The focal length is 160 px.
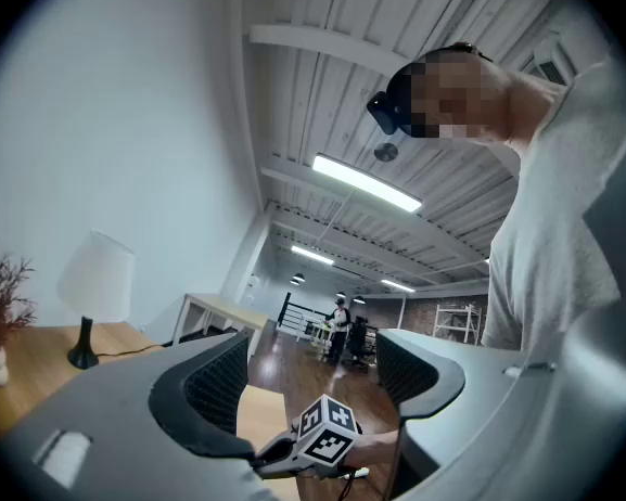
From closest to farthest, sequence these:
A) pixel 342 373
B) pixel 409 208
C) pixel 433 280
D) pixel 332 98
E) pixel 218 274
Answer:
pixel 332 98 → pixel 409 208 → pixel 218 274 → pixel 342 373 → pixel 433 280

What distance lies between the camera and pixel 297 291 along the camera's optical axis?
3840mm

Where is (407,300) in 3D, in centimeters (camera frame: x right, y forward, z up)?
(259.8, 409.5, -140.1)

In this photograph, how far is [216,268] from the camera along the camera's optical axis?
1735mm

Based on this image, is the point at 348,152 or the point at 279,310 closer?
the point at 348,152

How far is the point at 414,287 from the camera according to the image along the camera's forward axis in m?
3.931

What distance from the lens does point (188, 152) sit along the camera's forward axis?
86.5cm

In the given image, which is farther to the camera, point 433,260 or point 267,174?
point 433,260

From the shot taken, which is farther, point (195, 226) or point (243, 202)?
point (243, 202)

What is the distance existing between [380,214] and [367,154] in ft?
2.540

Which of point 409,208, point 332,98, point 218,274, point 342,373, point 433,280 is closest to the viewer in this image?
point 332,98

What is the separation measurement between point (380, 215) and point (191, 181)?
6.753 feet

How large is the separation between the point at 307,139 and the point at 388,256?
2.622m

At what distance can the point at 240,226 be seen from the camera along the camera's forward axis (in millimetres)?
2029

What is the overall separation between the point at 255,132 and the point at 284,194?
4.092 feet

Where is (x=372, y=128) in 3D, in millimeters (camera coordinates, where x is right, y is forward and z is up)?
(572, 1284, 1151)

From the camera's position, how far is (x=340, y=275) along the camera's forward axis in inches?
158.98

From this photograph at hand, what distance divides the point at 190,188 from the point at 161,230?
38.7 centimetres

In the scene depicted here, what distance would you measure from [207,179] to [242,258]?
4.349 ft

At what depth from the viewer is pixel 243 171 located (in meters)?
1.661

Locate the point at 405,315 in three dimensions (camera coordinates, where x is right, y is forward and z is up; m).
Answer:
(2.474, 3.947, -1.744)

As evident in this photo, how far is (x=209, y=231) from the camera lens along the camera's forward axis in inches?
56.68

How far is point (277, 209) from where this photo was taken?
9.858 ft
